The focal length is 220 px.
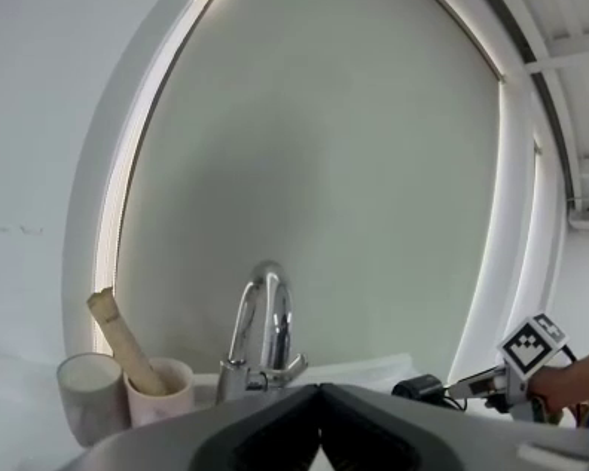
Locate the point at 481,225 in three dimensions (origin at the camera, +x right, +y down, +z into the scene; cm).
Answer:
(94.2, -9.1, 94.4)

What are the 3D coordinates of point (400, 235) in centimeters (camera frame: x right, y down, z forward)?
(33.7, -0.8, 67.4)

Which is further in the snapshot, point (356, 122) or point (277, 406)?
point (356, 122)

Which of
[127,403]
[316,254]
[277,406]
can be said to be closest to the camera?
[277,406]

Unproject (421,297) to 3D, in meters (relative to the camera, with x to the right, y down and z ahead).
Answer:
(0.477, 0.222, 0.740)

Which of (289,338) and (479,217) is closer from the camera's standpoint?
(289,338)

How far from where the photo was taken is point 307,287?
537mm

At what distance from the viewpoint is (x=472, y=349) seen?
89.9cm

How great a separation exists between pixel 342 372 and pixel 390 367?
0.166 metres

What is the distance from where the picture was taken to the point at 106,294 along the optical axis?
0.195m

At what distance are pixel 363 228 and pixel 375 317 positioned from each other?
0.284 meters

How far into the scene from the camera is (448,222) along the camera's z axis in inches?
31.33

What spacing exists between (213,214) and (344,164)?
34.9cm

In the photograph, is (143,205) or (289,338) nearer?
(289,338)

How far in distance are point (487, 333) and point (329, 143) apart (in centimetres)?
121.9

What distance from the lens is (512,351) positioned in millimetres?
204

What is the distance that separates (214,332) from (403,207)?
0.648 meters

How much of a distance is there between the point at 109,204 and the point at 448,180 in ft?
3.442

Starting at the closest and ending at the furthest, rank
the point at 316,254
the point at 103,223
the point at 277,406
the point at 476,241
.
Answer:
the point at 277,406, the point at 103,223, the point at 316,254, the point at 476,241

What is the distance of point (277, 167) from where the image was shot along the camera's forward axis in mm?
505

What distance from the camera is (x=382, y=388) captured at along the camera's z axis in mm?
412

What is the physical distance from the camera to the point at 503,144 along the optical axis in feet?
3.384

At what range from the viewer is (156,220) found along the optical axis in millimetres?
405
